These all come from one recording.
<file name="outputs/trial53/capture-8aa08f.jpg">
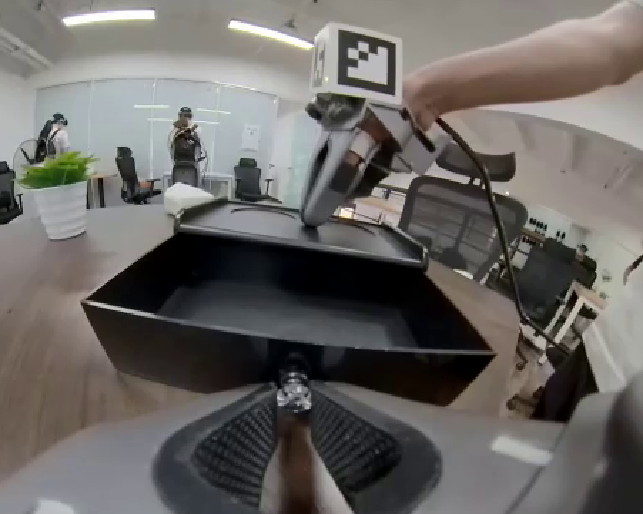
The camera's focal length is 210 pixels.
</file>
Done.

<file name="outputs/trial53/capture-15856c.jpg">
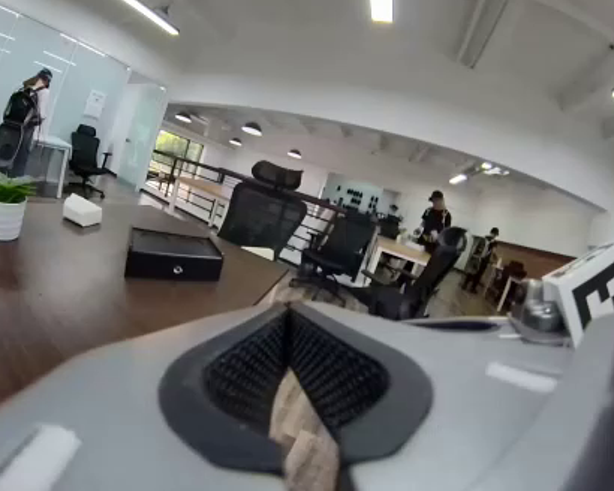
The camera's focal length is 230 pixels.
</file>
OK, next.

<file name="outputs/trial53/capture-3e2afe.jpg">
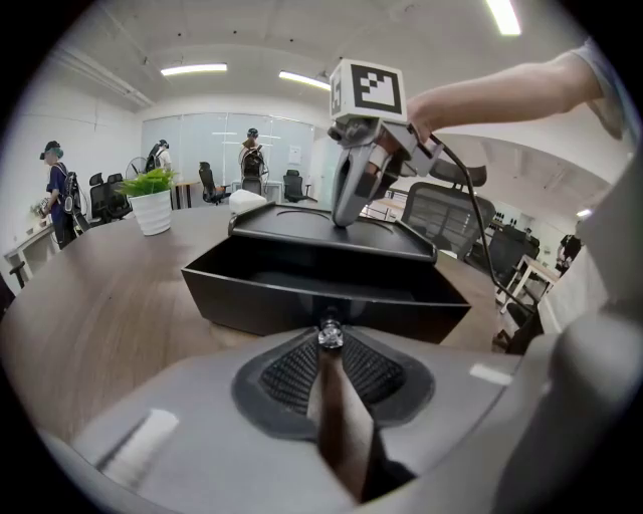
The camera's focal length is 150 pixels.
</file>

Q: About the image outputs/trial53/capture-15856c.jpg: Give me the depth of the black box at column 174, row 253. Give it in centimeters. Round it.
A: Approximately 50 centimetres.
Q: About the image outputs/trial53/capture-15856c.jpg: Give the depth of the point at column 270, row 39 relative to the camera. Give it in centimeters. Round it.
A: 267 centimetres.
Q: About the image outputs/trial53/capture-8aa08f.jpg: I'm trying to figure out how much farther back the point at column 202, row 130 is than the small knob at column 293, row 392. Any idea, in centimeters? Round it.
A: I'd say 295 centimetres.
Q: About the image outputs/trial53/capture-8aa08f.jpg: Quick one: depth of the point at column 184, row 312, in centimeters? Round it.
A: Somewhere near 15 centimetres.
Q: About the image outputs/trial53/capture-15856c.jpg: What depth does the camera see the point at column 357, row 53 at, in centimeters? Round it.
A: The depth is 240 centimetres.
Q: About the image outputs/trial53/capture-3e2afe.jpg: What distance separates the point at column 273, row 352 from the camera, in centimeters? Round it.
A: About 7 centimetres from the camera.
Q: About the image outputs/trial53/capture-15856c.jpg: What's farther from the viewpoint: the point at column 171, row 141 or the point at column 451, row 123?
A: The point at column 171, row 141 lies farther out.
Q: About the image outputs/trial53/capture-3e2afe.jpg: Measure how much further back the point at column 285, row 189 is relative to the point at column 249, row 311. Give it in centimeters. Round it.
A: 333 centimetres, approximately.
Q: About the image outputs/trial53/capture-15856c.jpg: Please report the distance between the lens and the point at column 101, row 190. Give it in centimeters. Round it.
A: Depth: 281 centimetres.
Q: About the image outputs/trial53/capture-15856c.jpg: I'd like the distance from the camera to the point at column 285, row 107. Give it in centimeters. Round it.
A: 286 centimetres from the camera.
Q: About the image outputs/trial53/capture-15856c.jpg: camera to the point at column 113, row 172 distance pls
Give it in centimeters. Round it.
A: 359 centimetres.
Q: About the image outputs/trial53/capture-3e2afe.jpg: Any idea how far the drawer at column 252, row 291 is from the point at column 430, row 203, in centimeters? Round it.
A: Looks like 100 centimetres.
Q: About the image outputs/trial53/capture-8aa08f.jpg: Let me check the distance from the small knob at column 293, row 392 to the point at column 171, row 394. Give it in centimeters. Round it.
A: Somewhere around 8 centimetres.
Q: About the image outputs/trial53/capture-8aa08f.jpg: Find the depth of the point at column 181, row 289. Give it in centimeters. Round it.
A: Depth: 18 centimetres.
